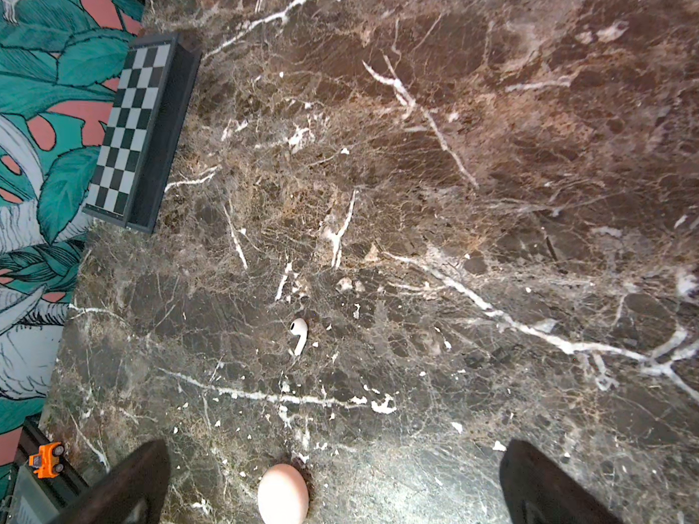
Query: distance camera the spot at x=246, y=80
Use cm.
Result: 41.4 centimetres
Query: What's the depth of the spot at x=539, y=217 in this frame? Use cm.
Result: 24.7 centimetres
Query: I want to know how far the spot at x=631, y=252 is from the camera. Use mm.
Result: 221 millimetres
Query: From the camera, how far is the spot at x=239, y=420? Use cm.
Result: 33.8 centimetres
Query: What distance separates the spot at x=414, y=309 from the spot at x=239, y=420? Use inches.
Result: 8.3 inches
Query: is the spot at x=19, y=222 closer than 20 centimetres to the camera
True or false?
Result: false
